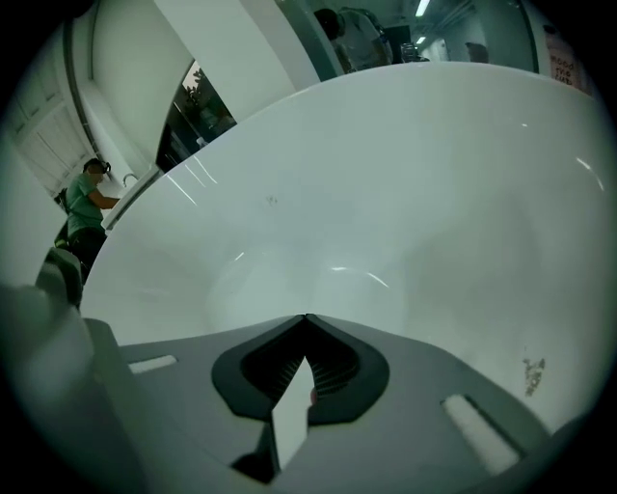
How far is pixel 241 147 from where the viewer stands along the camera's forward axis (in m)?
0.310

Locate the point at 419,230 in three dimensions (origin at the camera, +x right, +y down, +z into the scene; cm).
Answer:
(19.8, -2.7, 22.2)

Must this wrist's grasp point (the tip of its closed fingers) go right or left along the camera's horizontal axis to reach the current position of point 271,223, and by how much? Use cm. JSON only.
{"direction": "left", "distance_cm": 12.3}

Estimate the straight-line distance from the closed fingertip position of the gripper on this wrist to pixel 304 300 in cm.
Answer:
36.0

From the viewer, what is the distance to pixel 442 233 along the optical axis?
7.31 inches

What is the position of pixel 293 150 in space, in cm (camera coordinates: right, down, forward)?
(-3.1, -19.2, 26.6)

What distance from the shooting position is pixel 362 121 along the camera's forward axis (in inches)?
6.73

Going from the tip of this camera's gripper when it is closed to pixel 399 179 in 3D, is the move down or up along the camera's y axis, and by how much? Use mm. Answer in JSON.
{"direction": "up", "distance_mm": 157}

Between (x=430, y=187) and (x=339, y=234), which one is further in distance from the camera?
(x=339, y=234)

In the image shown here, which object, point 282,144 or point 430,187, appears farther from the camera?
point 282,144

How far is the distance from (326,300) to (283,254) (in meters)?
0.237

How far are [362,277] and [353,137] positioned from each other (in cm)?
33.2

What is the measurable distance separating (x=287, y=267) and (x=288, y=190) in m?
0.279

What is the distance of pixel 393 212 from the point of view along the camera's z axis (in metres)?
0.248

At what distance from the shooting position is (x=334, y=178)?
27.4cm

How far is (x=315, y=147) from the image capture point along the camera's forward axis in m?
0.241

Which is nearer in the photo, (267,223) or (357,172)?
(357,172)

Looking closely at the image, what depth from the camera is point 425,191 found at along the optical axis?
177 mm

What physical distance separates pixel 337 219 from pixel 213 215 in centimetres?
53.5

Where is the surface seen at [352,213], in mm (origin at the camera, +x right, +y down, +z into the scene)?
(97, -70, 314)

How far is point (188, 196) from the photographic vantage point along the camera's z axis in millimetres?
543

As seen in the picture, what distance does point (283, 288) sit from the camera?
1.626ft

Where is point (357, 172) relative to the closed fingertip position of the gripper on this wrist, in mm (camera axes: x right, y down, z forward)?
(94, -184, 132)

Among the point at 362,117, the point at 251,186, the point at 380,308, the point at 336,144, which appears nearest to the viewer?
the point at 362,117

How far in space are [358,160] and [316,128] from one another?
9.1 cm

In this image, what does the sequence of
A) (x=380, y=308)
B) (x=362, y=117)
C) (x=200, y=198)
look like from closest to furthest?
(x=362, y=117) < (x=380, y=308) < (x=200, y=198)

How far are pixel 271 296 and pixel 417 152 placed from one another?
545mm
